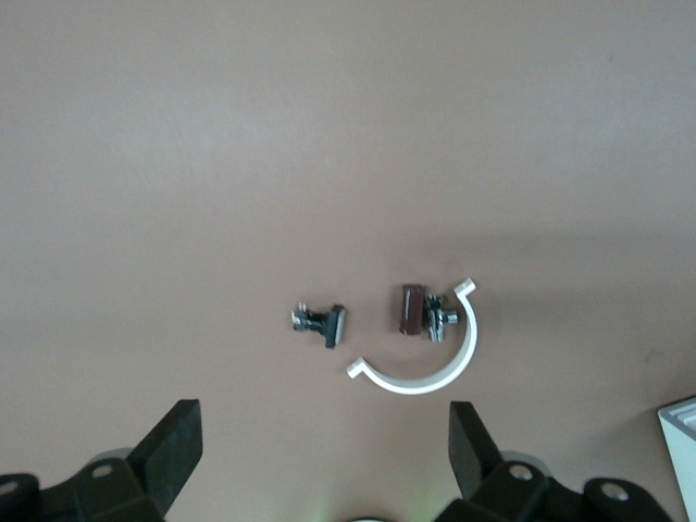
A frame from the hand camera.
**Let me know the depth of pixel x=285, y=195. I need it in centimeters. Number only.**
52.1

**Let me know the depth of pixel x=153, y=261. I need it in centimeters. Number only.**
53.8

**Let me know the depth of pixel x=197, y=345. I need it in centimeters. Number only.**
56.1

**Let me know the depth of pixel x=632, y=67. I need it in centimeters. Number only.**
49.0

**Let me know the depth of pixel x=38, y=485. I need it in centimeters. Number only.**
11.6

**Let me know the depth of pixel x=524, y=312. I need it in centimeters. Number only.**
54.9

